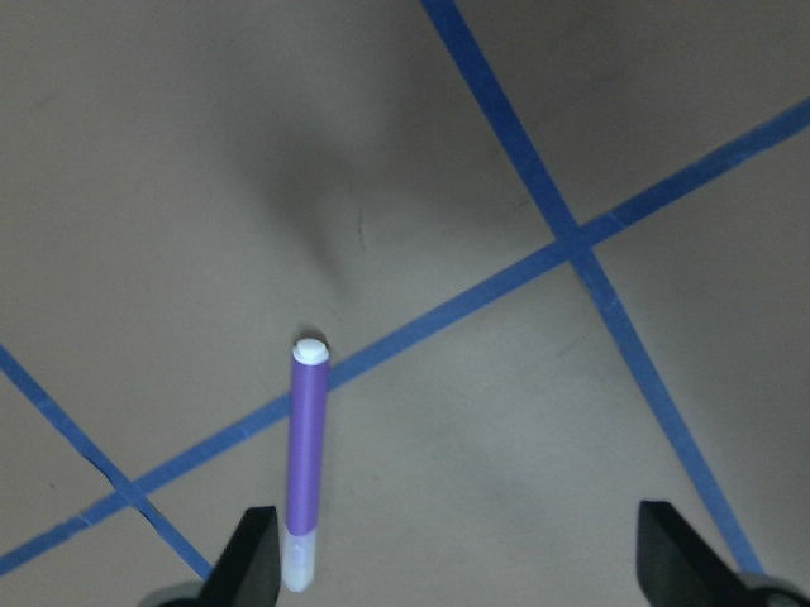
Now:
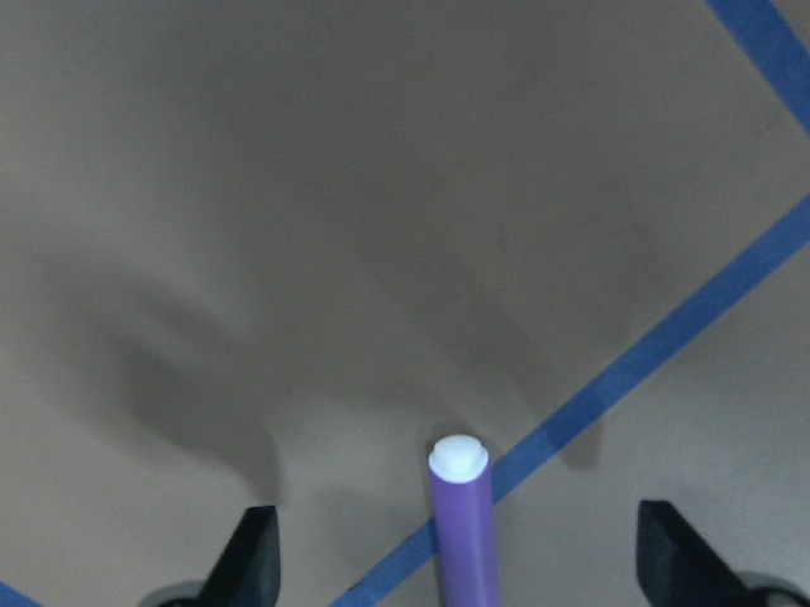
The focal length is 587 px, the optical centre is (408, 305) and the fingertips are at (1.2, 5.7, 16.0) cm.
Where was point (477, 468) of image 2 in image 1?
[319, 358]
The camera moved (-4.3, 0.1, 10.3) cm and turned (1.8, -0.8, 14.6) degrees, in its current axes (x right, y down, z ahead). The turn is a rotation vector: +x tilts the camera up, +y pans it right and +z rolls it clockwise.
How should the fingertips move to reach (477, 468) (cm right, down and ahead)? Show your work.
In image 1: (319, 358)
Lens distortion: small
Without the rotation = (319, 358) rotated by (-1.8, 0.8, -14.6) degrees = (346, 396)
Shift in x = 346 − 477 = -131 px
Pixels from centre = 346 − 408 = -62 px
Depth = (focal length × move right − pixels from centre × move ahead) ÷ shift = (587 × (-4.3) − (-62) × 10.3) ÷ (-131) = (-2524.1 − (-638.6)) ÷ (-131) = -1885.5 ÷ (-131) = 14.4 cm
Right of the camera = (x − centre x) × depth ÷ focal length = (477 − 408) × 14.4 ÷ 587 = 1.7 cm
Down from the camera = (y − centre y) × depth ÷ focal length = (468 − 305) × 14.4 ÷ 587 = 4.0 cm
Offset = (right, down, depth) − fingertips = (1.7, 4.0, 14.4) − (1.2, 5.7, 16.0) = (0.5, -1.7, -1.6) cm
Between the fingers? no
